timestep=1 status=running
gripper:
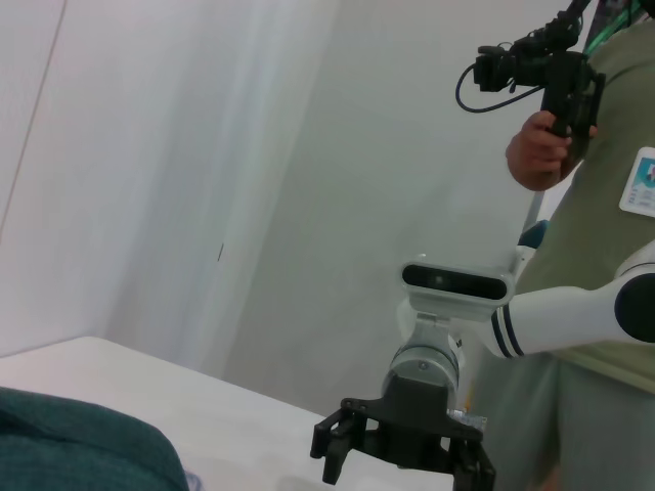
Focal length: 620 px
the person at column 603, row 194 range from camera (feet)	2.9
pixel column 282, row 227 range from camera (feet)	5.5
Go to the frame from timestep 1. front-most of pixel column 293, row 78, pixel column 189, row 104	pixel column 189, row 104
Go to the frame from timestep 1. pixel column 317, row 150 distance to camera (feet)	5.6
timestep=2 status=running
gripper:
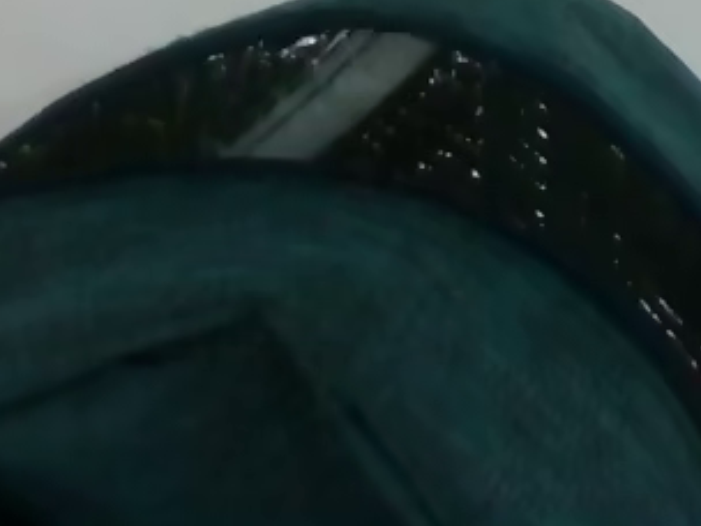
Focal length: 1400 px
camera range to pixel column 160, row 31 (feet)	1.3
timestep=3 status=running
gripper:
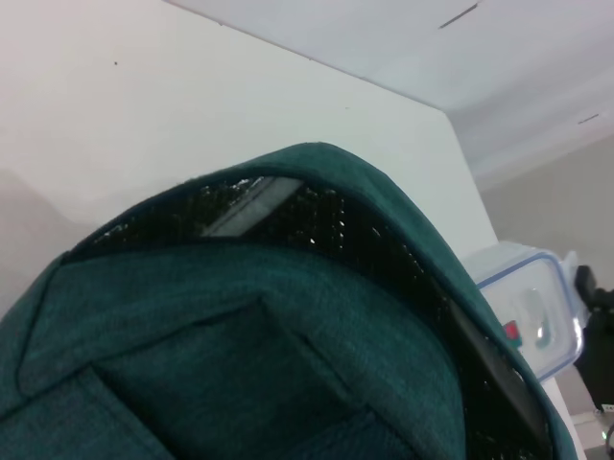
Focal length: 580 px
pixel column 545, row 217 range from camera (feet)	5.0
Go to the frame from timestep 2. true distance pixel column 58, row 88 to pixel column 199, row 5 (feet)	0.2
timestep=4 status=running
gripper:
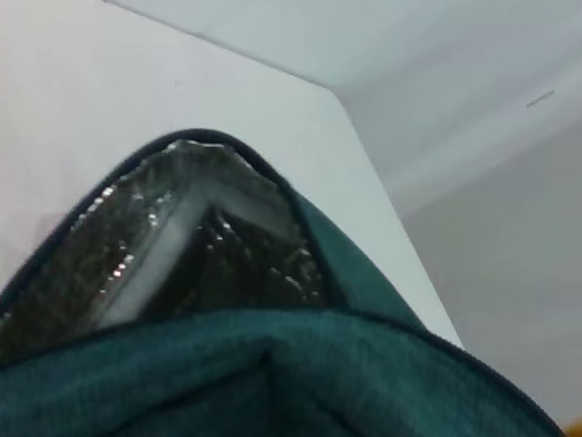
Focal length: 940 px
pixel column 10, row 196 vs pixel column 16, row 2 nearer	pixel column 10, row 196
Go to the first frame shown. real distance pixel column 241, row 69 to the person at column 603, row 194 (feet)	2.1
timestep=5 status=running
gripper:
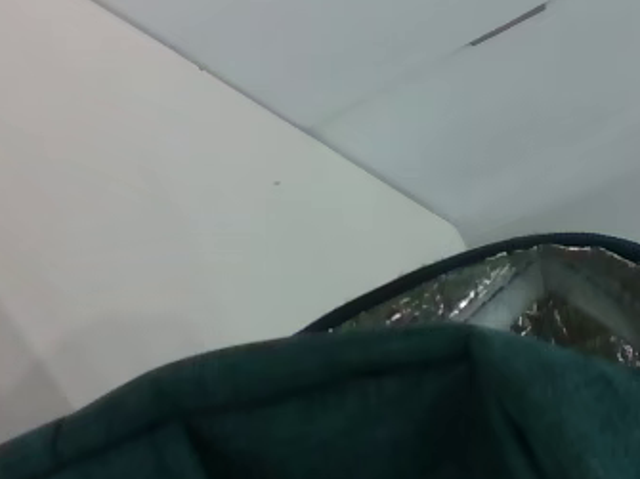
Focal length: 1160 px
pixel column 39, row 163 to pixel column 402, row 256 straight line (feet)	1.1
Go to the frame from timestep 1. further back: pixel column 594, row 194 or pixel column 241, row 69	pixel column 241, row 69
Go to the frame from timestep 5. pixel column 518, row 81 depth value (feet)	2.1
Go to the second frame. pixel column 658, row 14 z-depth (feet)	2.1
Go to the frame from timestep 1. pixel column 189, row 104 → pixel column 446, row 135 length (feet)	2.9
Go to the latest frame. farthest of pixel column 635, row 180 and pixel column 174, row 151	pixel column 635, row 180
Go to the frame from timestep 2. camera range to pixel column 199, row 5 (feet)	1.4
